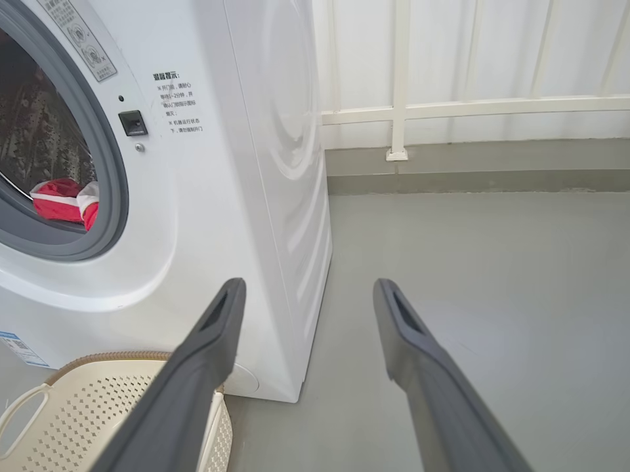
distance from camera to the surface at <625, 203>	94.6 cm
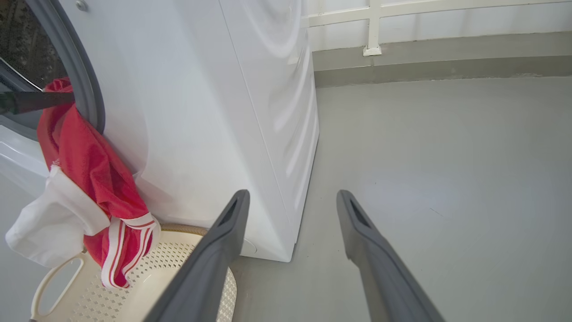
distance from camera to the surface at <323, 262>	43.9 cm
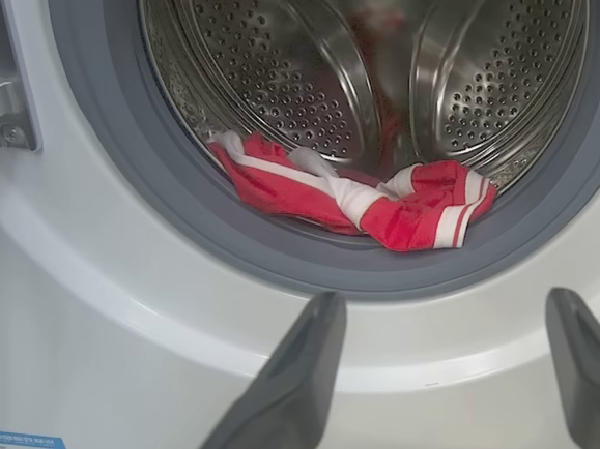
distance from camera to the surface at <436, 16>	57.2 cm
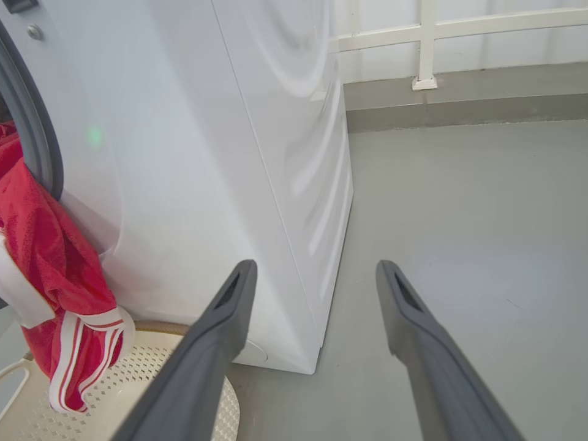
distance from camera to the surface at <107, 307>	29.4 cm
